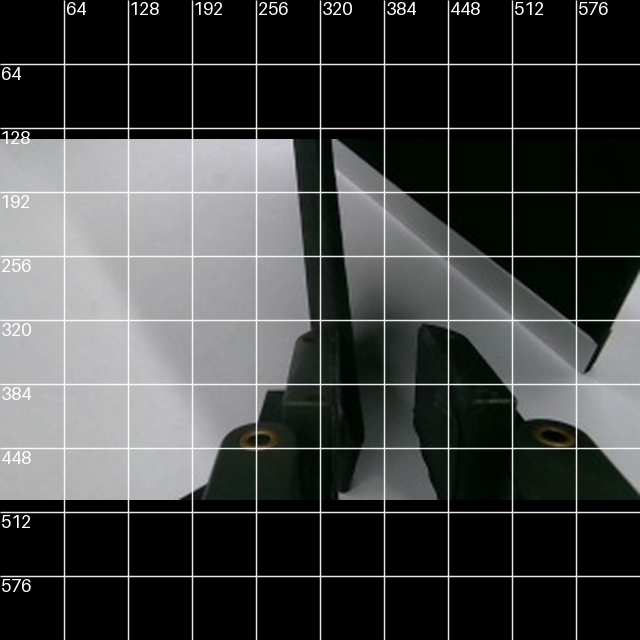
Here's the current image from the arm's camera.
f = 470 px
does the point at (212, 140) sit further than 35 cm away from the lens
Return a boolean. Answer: false
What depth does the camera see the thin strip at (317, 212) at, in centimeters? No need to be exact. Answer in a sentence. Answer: The camera is separated from the thin strip at (317, 212) by 12 cm.
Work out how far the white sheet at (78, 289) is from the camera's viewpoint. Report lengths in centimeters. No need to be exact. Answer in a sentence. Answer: The picture puts the white sheet at (78, 289) at a depth of 21 cm.
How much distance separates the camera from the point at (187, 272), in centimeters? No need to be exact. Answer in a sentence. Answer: From the lens, the point at (187, 272) is about 20 cm away.
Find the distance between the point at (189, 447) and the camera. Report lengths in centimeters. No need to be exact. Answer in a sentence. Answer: The range from the camera to the point at (189, 447) is 16 cm.
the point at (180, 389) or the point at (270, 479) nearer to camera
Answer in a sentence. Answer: Of the point at (270, 479) and the point at (180, 389), the one nearer the lens is the point at (270, 479).
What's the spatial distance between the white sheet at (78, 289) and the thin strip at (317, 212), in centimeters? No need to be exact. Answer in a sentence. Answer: The direct distance between the white sheet at (78, 289) and the thin strip at (317, 212) works out to 14 cm.
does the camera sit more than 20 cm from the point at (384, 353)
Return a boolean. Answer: false
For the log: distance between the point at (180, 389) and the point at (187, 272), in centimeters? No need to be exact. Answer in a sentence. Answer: Measured in 3D, the distance from the point at (180, 389) to the point at (187, 272) is 6 cm.
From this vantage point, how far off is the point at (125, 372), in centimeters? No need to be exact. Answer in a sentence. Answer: From the viewpoint of this photo, the point at (125, 372) is 18 cm away.
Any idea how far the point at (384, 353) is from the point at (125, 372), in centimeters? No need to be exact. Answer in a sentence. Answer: The point at (125, 372) lies at a distance from the point at (384, 353) of about 10 cm.
